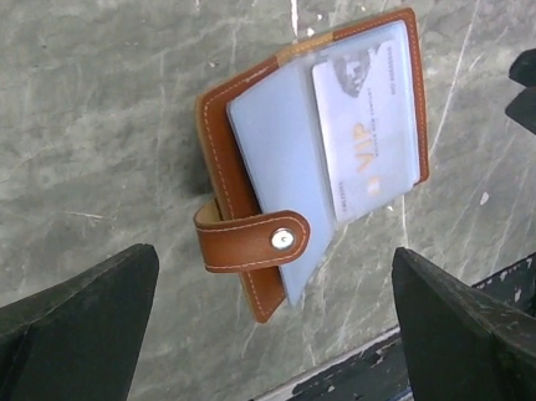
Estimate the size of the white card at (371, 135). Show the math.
Physical span ≈ 8.9 cm
Edge pixels: (357, 47), (382, 204)
Span in pixels = √((382 − 357)² + (204 − 47)²) = 159 px
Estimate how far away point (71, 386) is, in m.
0.105
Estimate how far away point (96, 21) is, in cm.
17.6
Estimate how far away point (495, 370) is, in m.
0.086
